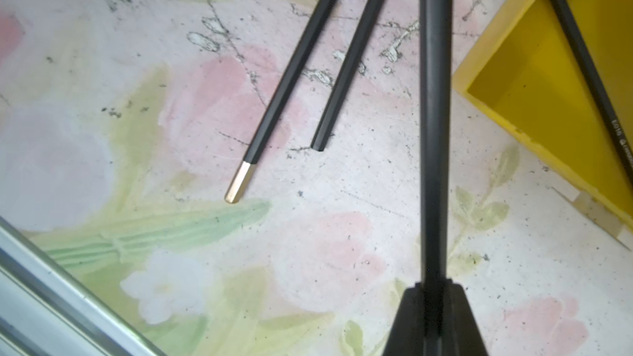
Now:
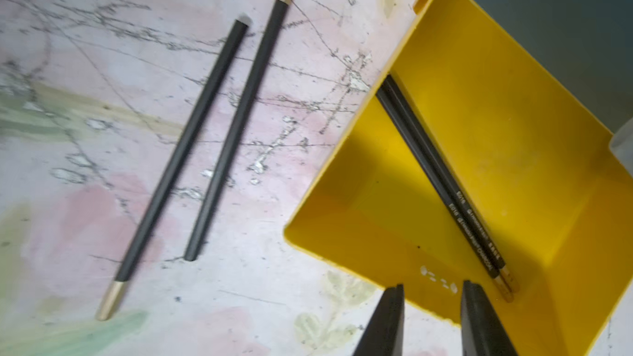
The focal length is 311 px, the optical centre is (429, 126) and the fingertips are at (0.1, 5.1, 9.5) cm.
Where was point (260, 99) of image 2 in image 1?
out of view
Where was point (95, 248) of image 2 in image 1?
[225, 125]
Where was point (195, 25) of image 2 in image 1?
out of view
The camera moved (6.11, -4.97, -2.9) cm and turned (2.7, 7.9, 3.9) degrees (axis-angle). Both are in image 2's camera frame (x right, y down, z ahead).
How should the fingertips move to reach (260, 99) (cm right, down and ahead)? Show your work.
In image 1: out of view, so can't triangulate
Estimated depth ≈ 18.8 cm
Right of the camera ≈ -10.3 cm
Down from the camera ≈ -1.5 cm
Offset = (right, down, depth) - fingertips = (-10.3, -1.5, 18.8) - (0.1, 5.1, 9.5) = (-10.4, -6.6, 9.3) cm
Would closing now pinch that exact spot? no
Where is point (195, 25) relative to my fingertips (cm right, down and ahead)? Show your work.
In image 1: out of view, so can't triangulate
Estimated depth ≈ 17.7 cm
Right of the camera ≈ -13.3 cm
Down from the camera ≈ -5.4 cm
Offset = (right, down, depth) - fingertips = (-13.3, -5.4, 17.7) - (0.1, 5.1, 9.5) = (-13.4, -10.5, 8.2) cm
Would closing now pinch that exact spot? no
